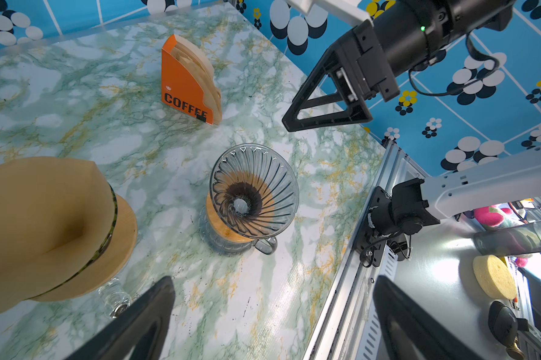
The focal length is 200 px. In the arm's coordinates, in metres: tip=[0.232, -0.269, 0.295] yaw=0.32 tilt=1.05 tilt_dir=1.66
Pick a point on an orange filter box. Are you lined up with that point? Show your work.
Orange filter box: at (182, 89)
Spot straight below the gripper: (204, 296)
Error right in the picture ≈ -0.100 m
Error up in the picture ≈ 0.322 m
Picture right, in the arm's axes = (cos(yaw), sin(yaw)) = (cos(0.32), sin(0.32)) = (0.949, 0.315)
Picture up, in the arm's axes = (-sin(yaw), cos(yaw)) = (-0.315, 0.949)
Move = error right × picture right + error up × picture up = -0.100 × (0.949, 0.315) + 0.322 × (-0.315, 0.949) = (-0.196, 0.274) m
Goal = tip + move = (0.232, -0.269) + (-0.196, 0.274) = (0.036, 0.005) m
Distance to move = √((-0.196)² + 0.274²) = 0.337 m
Lined up (within 0.02 m)? 0.337 ≥ 0.02, so no
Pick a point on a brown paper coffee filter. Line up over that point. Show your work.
Brown paper coffee filter: at (42, 204)
Spot straight below the gripper: (204, 296)
Error right in the picture ≈ -0.158 m
Error up in the picture ≈ 0.061 m
Picture right, in the arm's axes = (cos(yaw), sin(yaw)) = (cos(0.32), sin(0.32)) = (0.949, 0.315)
Picture up, in the arm's axes = (-sin(yaw), cos(yaw)) = (-0.315, 0.949)
Move = error right × picture right + error up × picture up = -0.158 × (0.949, 0.315) + 0.061 × (-0.315, 0.949) = (-0.169, 0.008) m
Goal = tip + move = (0.232, -0.269) + (-0.169, 0.008) = (0.063, -0.261) m
Distance to move = √((-0.169)² + 0.008²) = 0.169 m
Already lined up (within 0.02 m)? 0.169 ≥ 0.02, so no
